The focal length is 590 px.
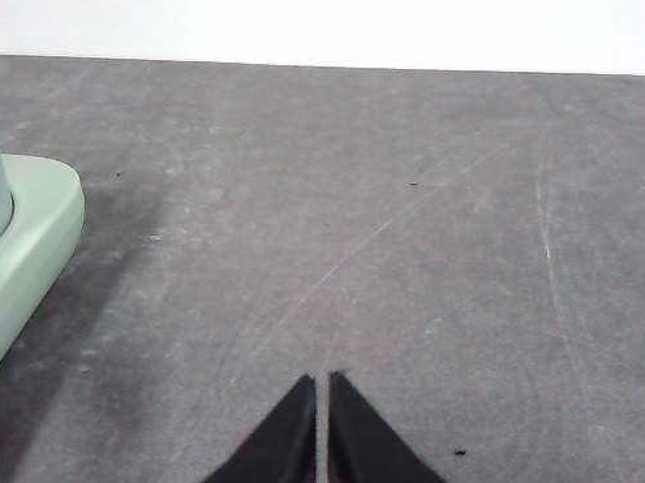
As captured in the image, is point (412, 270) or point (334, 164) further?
point (334, 164)

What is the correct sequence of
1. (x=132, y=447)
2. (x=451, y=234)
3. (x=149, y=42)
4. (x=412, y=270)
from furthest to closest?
(x=149, y=42), (x=451, y=234), (x=412, y=270), (x=132, y=447)

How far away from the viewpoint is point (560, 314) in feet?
1.083

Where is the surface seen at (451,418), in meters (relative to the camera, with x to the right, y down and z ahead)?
(0.058, 0.080, 0.266)

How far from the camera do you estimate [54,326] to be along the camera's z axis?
307 millimetres

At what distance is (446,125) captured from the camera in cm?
56.3

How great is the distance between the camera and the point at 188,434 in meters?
0.253

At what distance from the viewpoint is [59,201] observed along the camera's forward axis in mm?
306

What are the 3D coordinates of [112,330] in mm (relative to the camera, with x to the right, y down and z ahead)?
(-110, 46, 306)

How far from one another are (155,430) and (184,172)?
0.251 m

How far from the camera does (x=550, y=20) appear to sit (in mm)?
667

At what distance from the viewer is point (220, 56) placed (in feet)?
2.307

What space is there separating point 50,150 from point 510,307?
380 millimetres

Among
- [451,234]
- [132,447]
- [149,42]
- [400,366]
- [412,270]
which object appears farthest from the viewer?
[149,42]

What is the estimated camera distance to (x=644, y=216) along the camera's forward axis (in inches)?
16.76

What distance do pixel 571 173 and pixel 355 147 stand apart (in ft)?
0.586

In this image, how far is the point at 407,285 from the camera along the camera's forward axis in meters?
0.348

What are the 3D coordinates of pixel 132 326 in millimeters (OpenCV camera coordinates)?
(-101, 45, 310)

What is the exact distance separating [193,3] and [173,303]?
0.468 m

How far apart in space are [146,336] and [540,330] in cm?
20.9

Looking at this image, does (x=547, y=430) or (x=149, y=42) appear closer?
(x=547, y=430)

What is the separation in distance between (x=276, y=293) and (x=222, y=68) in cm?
42.8

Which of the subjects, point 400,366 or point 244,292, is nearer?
point 400,366
